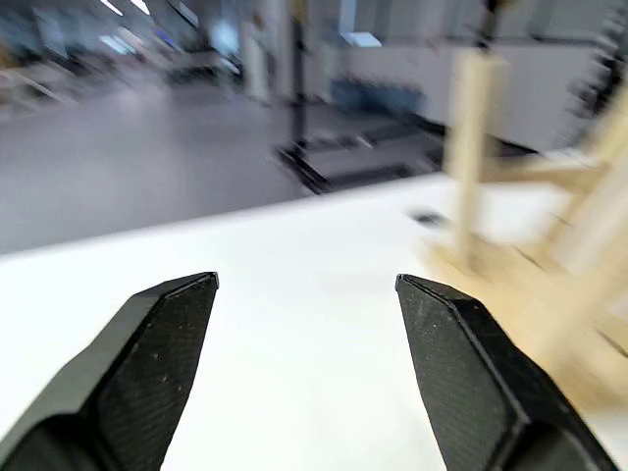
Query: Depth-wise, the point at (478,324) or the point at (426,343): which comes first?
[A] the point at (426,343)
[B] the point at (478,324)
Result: [B]
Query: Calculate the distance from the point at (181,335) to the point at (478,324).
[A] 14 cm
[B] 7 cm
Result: [B]
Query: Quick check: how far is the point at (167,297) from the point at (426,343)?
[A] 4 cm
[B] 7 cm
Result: [B]
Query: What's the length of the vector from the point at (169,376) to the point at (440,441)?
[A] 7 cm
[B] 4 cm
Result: [A]
